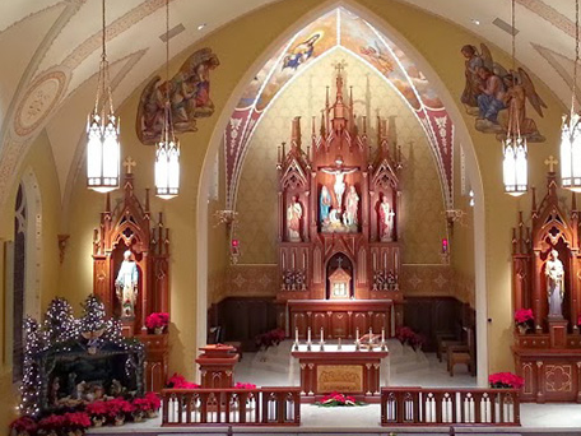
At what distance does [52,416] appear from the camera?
57.2 feet

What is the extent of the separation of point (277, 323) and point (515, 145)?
13085 mm

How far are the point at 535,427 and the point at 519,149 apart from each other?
532 cm

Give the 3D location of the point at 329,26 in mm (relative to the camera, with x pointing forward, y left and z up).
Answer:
(24153, -981, 4841)

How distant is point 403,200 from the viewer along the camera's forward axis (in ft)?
89.0

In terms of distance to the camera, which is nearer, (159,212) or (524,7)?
(524,7)

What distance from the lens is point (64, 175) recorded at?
20690mm

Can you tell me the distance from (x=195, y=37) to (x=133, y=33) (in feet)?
8.95

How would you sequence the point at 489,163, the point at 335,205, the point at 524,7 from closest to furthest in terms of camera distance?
the point at 524,7
the point at 489,163
the point at 335,205

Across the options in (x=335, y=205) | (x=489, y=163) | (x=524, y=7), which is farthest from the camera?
(x=335, y=205)

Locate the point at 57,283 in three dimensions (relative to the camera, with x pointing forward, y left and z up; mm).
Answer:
(20926, 4976, -1402)

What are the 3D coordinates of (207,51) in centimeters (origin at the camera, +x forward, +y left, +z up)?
(2059, 178, 356)

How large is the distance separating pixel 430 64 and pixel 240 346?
386 inches

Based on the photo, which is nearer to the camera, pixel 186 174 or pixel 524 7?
pixel 524 7

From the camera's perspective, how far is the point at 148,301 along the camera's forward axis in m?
20.7

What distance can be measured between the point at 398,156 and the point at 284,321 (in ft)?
18.2

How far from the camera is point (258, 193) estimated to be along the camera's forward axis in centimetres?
2752

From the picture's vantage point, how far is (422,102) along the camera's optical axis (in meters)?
25.8

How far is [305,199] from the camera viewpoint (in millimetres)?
26397

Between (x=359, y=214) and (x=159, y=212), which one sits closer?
(x=159, y=212)

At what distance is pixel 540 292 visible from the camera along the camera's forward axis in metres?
19.9

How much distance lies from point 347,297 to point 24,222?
9.68 metres

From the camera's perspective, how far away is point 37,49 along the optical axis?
15.0 m
